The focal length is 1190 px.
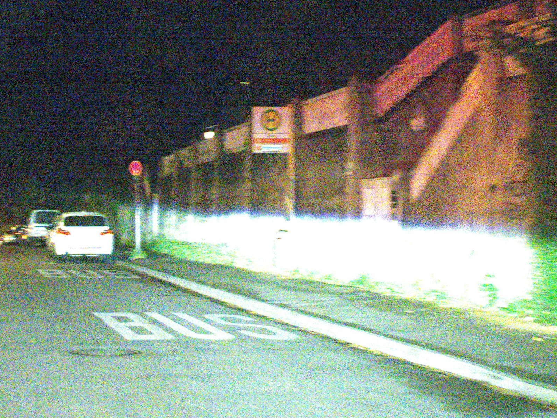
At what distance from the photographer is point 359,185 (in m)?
21.0

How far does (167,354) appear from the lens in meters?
12.5

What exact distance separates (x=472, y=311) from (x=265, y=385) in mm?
5747

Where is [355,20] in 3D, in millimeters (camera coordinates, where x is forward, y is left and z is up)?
(22526, -1456, 3534)

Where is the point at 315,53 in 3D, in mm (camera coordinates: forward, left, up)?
(23925, -752, 3092)

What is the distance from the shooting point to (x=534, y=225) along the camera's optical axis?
1475 centimetres

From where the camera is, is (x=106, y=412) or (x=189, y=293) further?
(x=189, y=293)

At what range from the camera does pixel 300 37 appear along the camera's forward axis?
2348 centimetres

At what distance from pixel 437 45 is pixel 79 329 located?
9222 mm

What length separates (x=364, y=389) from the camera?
1000 centimetres

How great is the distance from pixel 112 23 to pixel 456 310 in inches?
1975

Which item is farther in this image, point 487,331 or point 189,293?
point 189,293

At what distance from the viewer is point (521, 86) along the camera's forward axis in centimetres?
1521

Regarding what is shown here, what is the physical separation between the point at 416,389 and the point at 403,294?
778cm

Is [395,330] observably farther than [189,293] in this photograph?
No

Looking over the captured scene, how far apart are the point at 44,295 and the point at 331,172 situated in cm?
584

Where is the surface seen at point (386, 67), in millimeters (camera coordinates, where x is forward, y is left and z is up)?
(23026, -2092, 2719)

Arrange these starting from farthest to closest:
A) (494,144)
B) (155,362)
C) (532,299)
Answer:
(494,144) → (532,299) → (155,362)

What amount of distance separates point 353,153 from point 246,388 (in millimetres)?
11747

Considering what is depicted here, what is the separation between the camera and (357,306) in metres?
16.7

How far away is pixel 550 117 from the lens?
14094 mm

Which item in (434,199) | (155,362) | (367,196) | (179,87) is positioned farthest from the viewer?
(179,87)

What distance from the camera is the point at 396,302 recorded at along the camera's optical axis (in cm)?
1681
